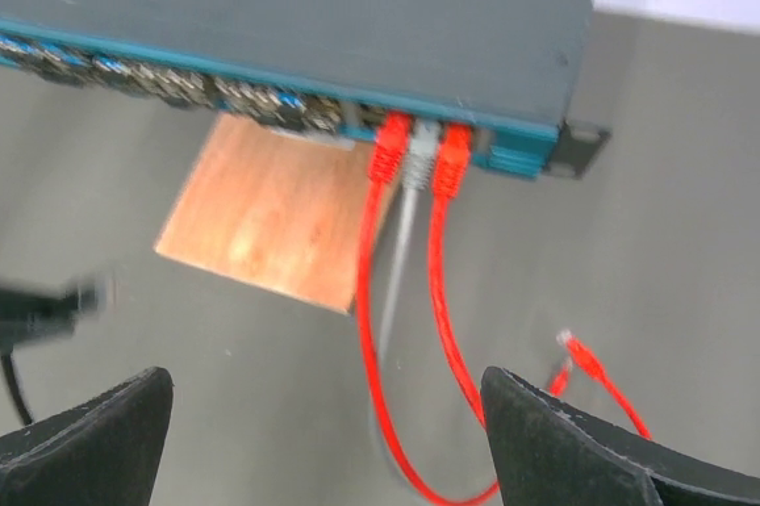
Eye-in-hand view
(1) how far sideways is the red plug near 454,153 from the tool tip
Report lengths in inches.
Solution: right by 2 inches
